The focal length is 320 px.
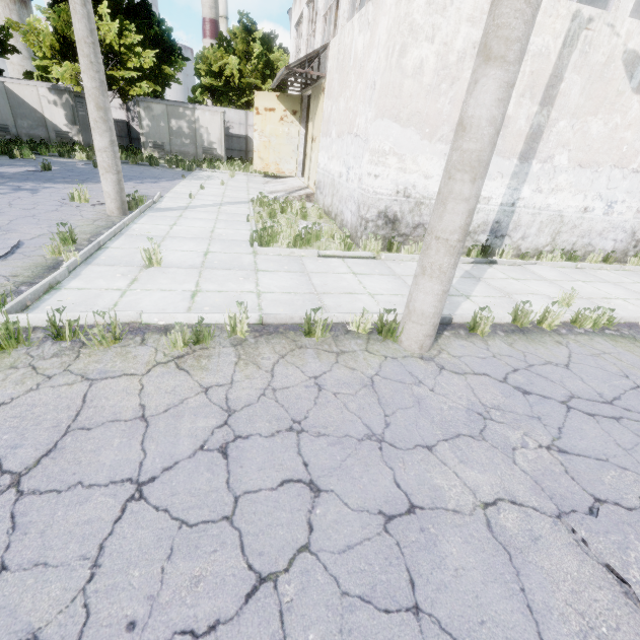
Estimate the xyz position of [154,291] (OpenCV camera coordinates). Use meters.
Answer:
(-2.58, -0.44, 5.06)

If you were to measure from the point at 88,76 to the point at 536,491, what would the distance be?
421 inches

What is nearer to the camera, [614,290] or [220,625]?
[220,625]

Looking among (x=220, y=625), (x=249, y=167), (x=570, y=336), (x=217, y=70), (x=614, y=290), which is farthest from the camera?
(x=217, y=70)

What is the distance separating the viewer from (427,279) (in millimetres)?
3929

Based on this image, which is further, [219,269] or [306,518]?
[219,269]

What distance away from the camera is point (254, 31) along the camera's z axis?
24752 millimetres

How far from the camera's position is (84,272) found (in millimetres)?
5376

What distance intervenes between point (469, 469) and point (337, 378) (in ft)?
5.04

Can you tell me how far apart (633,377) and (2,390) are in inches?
290

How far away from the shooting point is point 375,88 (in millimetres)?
7403

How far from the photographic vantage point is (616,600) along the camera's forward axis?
2078 mm

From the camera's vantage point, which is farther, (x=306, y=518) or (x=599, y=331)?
(x=599, y=331)

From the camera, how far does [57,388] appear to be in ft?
10.1

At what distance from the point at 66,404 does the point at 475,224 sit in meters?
9.26

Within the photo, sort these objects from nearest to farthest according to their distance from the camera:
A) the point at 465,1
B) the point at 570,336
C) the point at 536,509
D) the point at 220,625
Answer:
the point at 220,625
the point at 536,509
the point at 570,336
the point at 465,1

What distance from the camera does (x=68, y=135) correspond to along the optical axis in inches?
829

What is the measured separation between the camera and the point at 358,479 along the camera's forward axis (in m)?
2.62

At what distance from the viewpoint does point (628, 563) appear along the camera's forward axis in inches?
88.7

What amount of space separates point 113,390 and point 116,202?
729cm

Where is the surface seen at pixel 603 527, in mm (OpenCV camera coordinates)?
(2142, 1567, 2459)

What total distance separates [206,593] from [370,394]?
7.22ft

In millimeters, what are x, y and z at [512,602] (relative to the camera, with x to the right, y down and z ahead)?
(1185, 1738, 2002)
